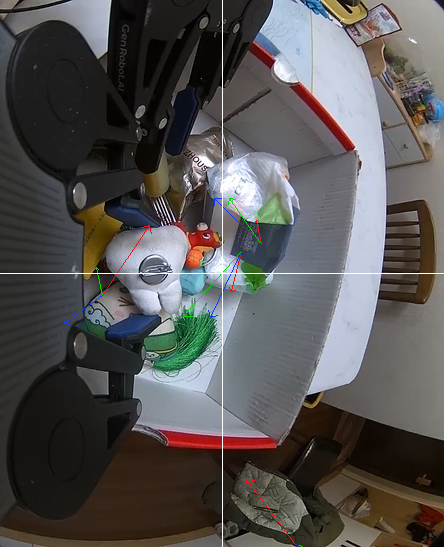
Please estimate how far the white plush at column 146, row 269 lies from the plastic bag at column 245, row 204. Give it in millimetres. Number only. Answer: 91
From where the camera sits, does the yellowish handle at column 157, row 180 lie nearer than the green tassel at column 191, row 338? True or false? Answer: true
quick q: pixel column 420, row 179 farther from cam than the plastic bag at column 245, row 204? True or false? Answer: true
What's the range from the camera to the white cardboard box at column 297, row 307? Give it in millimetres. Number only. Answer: 203
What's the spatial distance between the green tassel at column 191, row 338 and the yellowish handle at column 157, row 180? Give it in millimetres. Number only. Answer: 136
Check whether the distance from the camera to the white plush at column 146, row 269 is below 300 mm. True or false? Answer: true
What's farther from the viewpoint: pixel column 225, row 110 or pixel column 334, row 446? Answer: pixel column 334, row 446
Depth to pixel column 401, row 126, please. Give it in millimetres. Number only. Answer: 766
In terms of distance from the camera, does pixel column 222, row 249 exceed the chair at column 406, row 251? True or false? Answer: false
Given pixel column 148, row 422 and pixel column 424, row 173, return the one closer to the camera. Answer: pixel column 148, row 422
